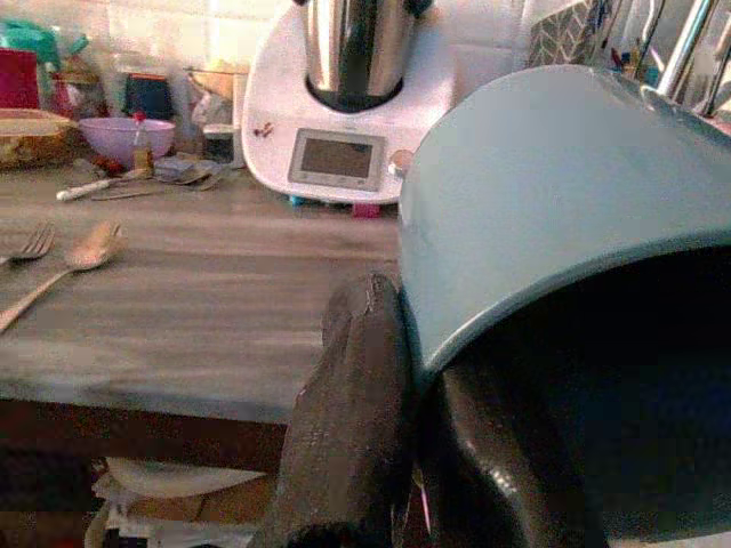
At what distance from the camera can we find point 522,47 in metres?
0.792

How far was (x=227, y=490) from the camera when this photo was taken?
0.691m

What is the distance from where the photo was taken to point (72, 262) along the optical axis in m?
0.380

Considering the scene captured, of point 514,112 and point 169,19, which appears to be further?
point 169,19

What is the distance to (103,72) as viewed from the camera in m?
0.843

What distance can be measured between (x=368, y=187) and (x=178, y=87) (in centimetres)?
47.7

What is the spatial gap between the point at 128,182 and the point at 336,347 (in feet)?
2.269

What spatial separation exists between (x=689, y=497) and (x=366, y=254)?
1.341ft

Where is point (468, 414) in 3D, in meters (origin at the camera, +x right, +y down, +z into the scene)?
(0.012, 0.017, 0.054)

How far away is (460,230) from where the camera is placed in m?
0.067

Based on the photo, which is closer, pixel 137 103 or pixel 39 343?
pixel 39 343

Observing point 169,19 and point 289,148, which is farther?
point 169,19

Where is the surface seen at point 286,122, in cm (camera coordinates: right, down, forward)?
(-10.7, -20.3, 64.2)

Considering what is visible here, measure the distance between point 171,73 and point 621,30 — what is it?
76.1cm

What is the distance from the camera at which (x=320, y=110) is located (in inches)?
25.65

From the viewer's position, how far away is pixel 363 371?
0.056m

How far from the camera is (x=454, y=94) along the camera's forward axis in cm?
65.8
